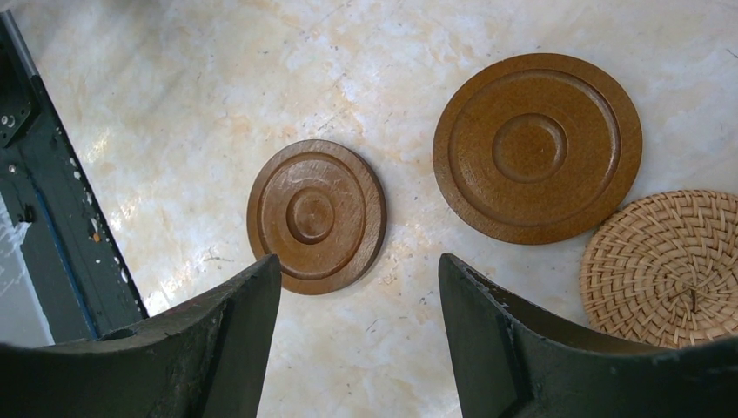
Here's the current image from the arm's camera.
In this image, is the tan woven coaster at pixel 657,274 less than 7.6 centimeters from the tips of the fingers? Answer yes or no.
No
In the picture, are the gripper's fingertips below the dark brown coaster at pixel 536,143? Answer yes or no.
Yes
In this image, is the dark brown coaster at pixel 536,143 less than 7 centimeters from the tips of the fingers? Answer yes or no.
No
